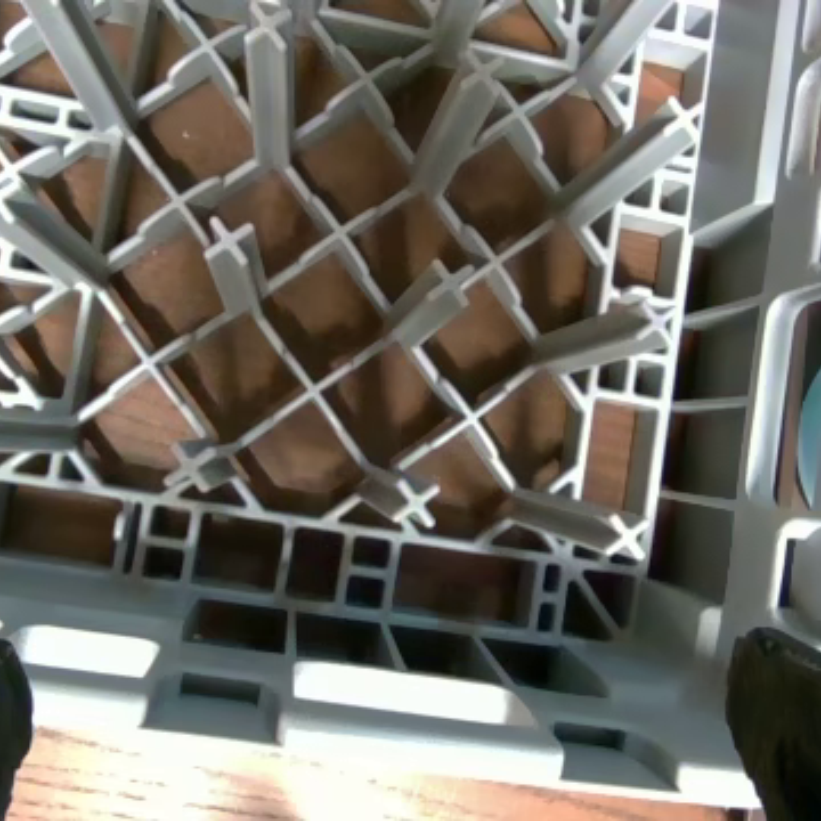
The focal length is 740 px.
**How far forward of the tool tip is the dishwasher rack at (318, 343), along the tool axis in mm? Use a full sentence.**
The along-axis distance from the fingertips to the dishwasher rack at (318, 343) works out to 176 millimeters.

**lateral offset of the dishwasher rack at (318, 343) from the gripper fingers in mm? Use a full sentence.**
Seen from the wrist camera, the dishwasher rack at (318, 343) is offset from the fingertips by 18 millimeters to the left.

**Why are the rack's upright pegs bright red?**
They aren't red; they're grey.

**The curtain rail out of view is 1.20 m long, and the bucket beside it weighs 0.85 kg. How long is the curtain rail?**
1.20 m

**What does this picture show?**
It shows a close view from above of an empty grey plastic rack with upright pegs on a wooden surface.

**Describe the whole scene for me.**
A grey plastic rack with a diagonal lattice base and upright cross-shaped pegs fills most of the view, sitting on a brown wood-grain surface. Bright light falls on its lower edge and casts shadows through the openings. Dark gripper parts show at the lower left and right edges, and a bit of something light blue is visible at the right edge.

